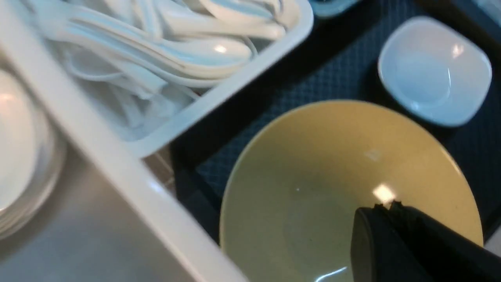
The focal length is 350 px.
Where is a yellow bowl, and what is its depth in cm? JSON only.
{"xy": [332, 164], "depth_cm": 36.2}
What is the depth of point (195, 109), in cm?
30.0
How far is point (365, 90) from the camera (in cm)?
42.5
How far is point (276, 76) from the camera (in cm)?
41.8
